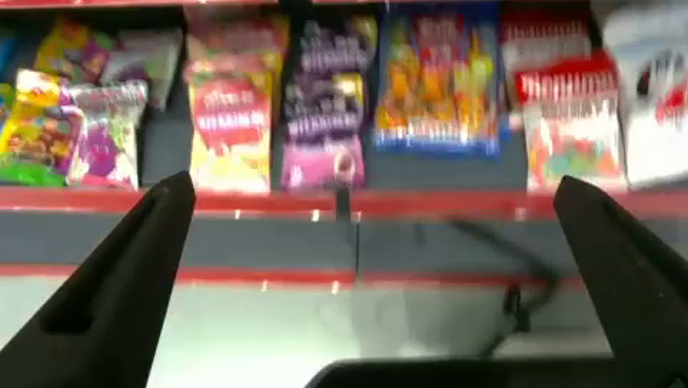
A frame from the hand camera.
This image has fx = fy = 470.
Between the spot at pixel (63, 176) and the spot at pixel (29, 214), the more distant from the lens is the spot at pixel (29, 214).
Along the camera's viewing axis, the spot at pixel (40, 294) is 41.7 inches out.
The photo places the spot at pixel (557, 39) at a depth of 24.8 inches.
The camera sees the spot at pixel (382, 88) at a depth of 24.1 inches.
